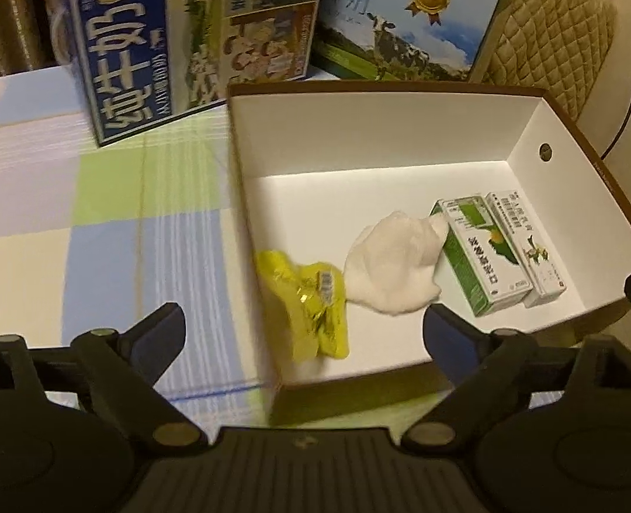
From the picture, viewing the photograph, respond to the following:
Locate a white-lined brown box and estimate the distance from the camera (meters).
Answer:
[537, 114], 0.429 meters

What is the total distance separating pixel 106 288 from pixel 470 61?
1.405ft

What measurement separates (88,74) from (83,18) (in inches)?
2.39

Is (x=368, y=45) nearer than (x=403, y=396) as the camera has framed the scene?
No

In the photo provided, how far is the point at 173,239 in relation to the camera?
1.243ft

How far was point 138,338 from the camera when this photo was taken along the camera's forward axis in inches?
4.25

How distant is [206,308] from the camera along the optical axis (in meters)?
0.350

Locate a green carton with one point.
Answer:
(482, 263)

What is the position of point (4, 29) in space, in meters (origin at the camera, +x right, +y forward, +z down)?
(-1.037, 1.040, -0.721)

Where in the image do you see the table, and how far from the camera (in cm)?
(23, 207), 36.5 cm

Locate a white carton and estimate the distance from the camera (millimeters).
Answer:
(529,245), 402 millimeters

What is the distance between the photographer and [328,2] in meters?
0.471

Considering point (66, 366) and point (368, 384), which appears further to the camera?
point (368, 384)

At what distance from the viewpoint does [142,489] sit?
50 millimetres

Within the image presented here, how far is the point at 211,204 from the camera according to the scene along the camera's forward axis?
40.7cm

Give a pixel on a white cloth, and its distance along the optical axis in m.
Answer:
(397, 269), 0.357 m

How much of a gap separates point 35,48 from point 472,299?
5.013 ft

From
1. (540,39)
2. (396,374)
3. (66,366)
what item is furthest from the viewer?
(540,39)

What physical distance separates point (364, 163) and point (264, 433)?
1.340ft

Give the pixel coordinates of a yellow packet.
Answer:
(309, 309)

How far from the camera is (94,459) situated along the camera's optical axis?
2.11 inches

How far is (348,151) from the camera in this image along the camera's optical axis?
1.396 ft

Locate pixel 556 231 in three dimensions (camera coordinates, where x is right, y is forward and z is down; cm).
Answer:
(26.8, 43.6, -2.2)
